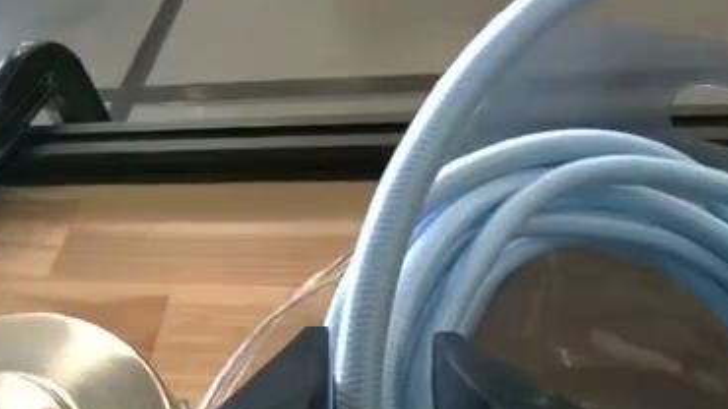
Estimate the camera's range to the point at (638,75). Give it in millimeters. 177 mm
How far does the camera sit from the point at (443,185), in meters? 0.132 m
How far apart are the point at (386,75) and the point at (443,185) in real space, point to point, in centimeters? 160.8 cm
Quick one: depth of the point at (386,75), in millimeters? 1704 mm
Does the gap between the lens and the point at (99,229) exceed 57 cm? no
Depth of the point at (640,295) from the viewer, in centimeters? 21.2 cm
